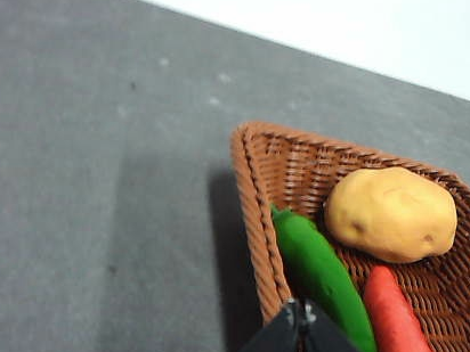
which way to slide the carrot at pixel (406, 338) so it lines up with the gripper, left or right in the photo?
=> Left.
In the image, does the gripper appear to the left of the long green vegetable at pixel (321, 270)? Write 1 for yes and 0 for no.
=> 1
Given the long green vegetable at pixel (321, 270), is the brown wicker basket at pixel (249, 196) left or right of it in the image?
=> Left.
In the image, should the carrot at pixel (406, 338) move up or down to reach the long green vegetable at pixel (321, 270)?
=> Up.
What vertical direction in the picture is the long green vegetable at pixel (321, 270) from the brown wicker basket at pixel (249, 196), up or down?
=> Down.
